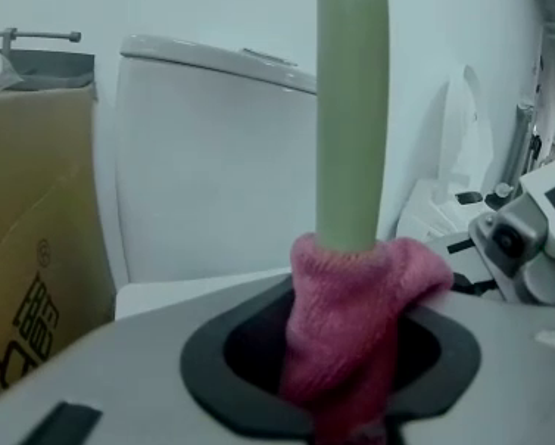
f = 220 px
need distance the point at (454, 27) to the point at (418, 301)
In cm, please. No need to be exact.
108
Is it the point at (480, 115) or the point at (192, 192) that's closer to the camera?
point at (192, 192)
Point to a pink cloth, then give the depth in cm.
(359, 305), 8 cm
